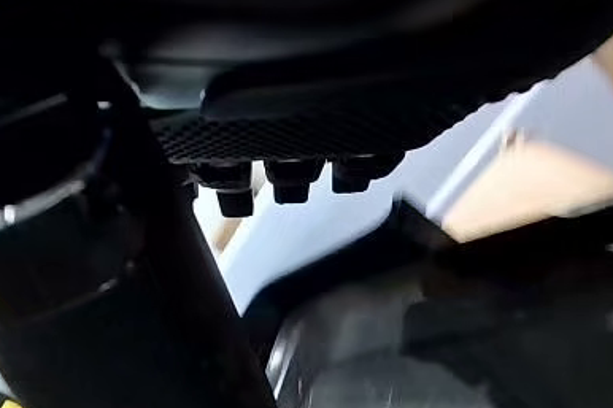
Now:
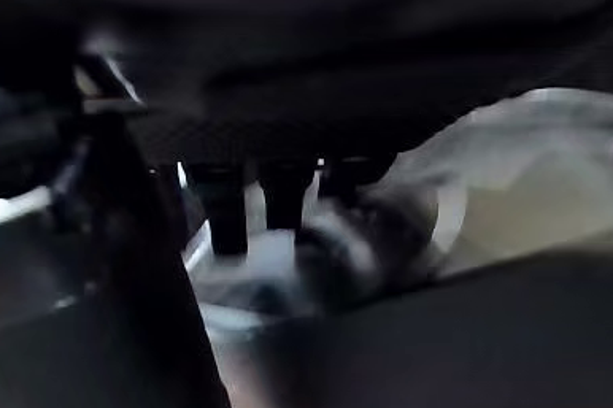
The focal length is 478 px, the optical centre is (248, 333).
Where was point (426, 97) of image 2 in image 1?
on the gripper
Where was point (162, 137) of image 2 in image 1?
on the gripper
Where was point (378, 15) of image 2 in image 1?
on the gripper
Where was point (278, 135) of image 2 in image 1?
on the gripper
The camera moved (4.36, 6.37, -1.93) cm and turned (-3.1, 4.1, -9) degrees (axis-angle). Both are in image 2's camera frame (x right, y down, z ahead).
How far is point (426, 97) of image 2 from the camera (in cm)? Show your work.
Match in image 1: it moves with the camera, so can't triangulate
Depth ≈ 5.5 cm
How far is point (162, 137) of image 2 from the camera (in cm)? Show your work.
Match in image 1: it moves with the camera, so can't triangulate
Depth ≈ 6.3 cm
